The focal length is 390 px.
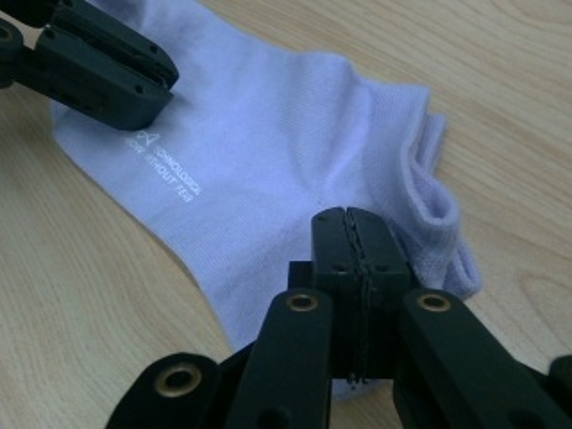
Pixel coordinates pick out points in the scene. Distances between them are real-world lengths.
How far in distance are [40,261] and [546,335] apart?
158 mm

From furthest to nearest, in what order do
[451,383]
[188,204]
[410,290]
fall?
[188,204]
[410,290]
[451,383]

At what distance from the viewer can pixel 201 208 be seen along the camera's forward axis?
0.117m

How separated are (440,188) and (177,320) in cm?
8.4

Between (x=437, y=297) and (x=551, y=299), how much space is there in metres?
0.054

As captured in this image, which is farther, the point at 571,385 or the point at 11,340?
the point at 11,340

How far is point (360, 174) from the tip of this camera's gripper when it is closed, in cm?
1.9

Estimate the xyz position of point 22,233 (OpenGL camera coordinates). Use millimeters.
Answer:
(-94, -7, -145)

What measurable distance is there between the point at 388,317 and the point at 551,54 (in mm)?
125

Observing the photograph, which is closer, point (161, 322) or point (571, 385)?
point (571, 385)

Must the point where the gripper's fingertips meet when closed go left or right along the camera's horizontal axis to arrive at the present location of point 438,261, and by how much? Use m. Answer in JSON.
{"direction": "right", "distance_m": 0.018}

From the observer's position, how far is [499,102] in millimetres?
129

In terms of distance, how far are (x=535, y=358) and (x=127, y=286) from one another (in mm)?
119

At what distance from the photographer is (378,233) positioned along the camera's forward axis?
0.086m

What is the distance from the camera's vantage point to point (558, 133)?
12.0 cm

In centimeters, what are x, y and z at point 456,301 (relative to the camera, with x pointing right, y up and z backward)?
(3.1, -1.6, -6.8)

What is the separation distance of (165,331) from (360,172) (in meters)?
0.074

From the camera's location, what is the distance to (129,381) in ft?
0.372

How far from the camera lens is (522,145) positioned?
12.1 centimetres

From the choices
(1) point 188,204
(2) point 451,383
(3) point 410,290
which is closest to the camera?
(2) point 451,383

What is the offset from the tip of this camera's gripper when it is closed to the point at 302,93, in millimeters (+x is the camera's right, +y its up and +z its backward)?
(-11, 44, -10)

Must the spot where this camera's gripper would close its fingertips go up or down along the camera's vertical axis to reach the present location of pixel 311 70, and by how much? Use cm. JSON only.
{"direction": "up", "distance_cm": 5.2}

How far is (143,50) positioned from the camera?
14.1cm

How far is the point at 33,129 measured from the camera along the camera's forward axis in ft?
0.553

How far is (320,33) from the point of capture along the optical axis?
161mm

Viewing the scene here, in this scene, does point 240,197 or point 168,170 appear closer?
point 240,197

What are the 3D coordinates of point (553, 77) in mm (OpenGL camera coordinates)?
(94, 48, -129)
